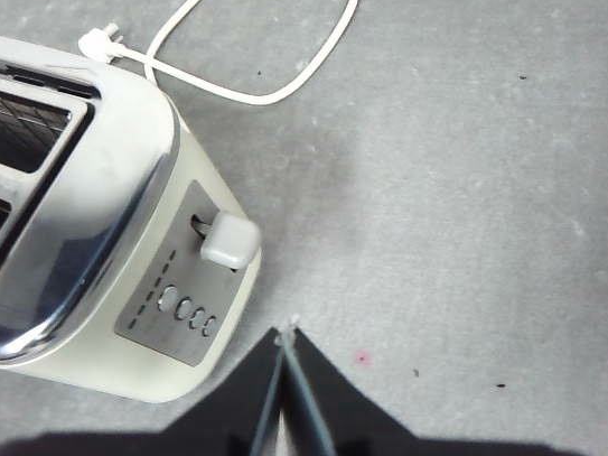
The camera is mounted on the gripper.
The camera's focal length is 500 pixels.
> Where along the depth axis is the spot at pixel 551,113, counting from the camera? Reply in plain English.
The spot at pixel 551,113 sits about 0.404 metres away.
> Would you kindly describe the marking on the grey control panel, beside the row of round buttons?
A dark dashed line
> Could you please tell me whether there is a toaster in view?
Yes, there is a toaster on the left side.
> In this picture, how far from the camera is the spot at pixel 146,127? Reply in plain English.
Approximately 0.237 metres.
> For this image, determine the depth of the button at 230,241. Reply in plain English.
0.260 metres.
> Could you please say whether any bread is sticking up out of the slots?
No, none is visible
